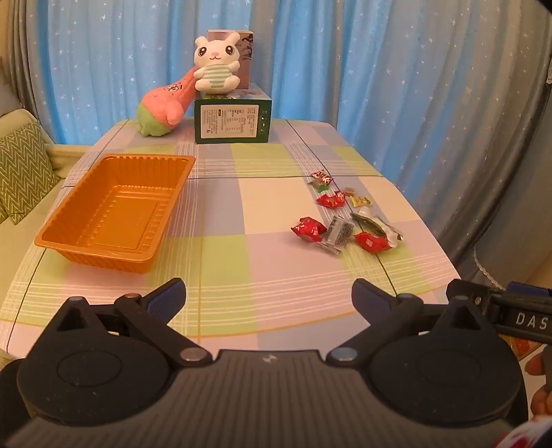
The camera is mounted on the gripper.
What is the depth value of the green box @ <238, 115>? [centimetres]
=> 63.7 cm or so.
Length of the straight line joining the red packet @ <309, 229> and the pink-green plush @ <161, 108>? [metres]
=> Around 0.531 m.
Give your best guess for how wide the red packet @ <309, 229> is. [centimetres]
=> About 4.3 cm, judging by the image.
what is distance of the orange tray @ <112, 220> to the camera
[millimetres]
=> Approximately 408 mm.
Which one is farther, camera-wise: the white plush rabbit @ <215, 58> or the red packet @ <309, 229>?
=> I'd go with the white plush rabbit.
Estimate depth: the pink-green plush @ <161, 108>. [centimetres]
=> That's 62.4 cm.
